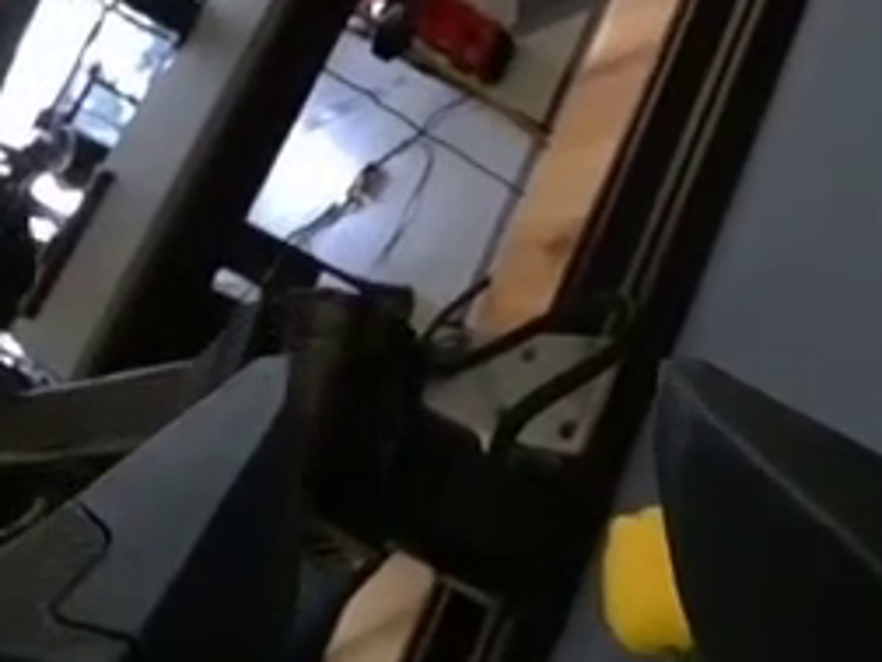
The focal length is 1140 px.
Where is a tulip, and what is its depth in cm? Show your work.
Location: (642, 576)
Endpoints: (621, 514), (653, 654)
Apparent size = √((653 - 621)² + (654 - 514)²) = 144 px
Physical size ≈ 4.4 cm
Distance = focal length × physical size / apparent size = 1140 × 4.4 / 144 = 34.8 cm
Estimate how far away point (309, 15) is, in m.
0.870
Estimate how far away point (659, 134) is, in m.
0.531
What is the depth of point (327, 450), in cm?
40.2
